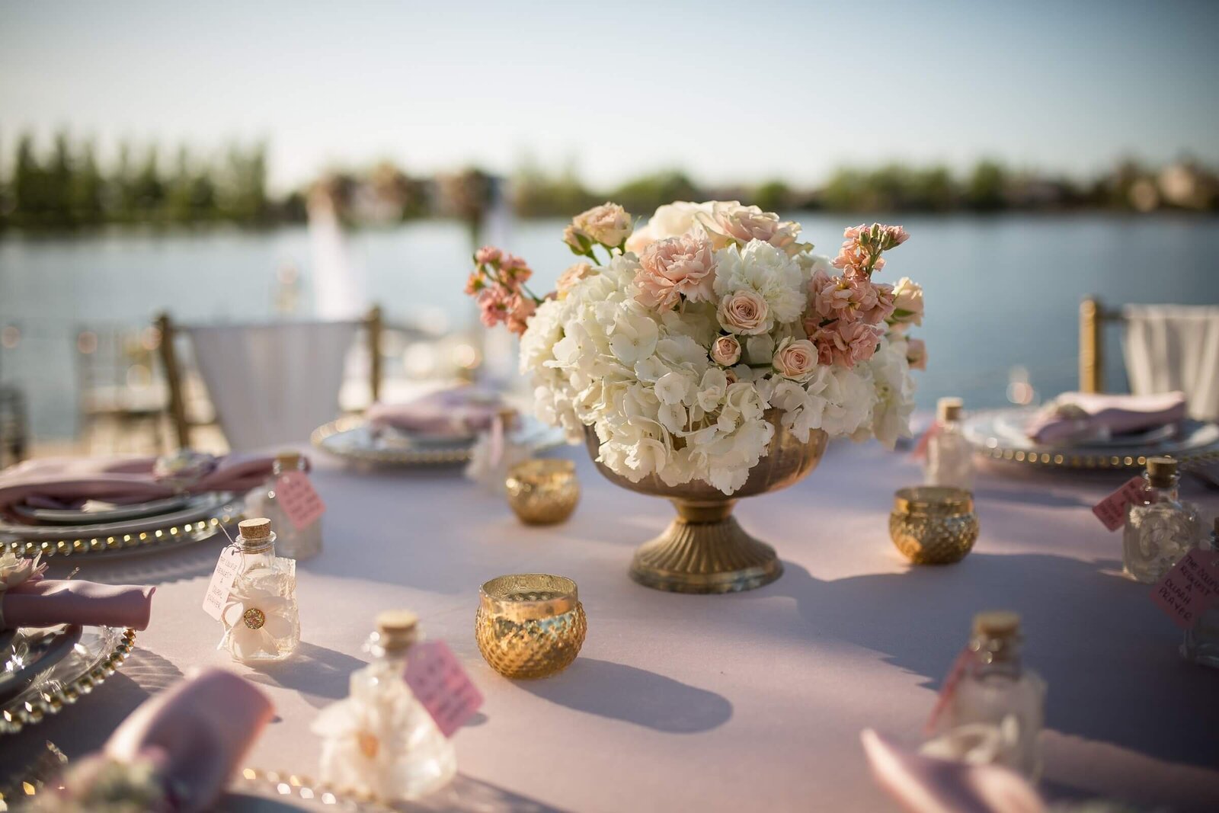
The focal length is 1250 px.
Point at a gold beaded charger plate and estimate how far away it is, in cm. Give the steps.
Pixel: (417, 450)
Edges: (312, 443), (561, 443)
Apparent size = 561 - 312 = 249 px
True size ≈ 32.1 cm
Depth = focal length · true size / apparent size = 1250 · 32.1 / 249 = 161.1 cm
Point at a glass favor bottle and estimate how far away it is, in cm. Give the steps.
Pixel: (384, 725)
Edges: (382, 613), (387, 801)
Apparent size = √((387 - 382)² + (801 - 613)²) = 188 px
True size ≈ 12.4 cm
Depth = focal length · true size / apparent size = 1250 · 12.4 / 188 = 82.4 cm
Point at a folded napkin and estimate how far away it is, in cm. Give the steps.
Pixel: (1103, 416)
Edges: (1025, 428), (1185, 404)
Apparent size = √((1185 - 1025)² + (428 - 404)²) = 162 px
True size ≈ 19.0 cm
Depth = focal length · true size / apparent size = 1250 · 19.0 / 162 = 146.6 cm
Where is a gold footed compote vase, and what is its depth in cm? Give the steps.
Pixel: (713, 522)
Edges: (633, 578), (828, 439)
Apparent size = √((828 - 633)² + (578 - 439)²) = 239 px
True size ≈ 22.1 cm
Depth = focal length · true size / apparent size = 1250 · 22.1 / 239 = 115.6 cm
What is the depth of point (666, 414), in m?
1.015
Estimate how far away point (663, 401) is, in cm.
101.4
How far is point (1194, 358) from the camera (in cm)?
197.0
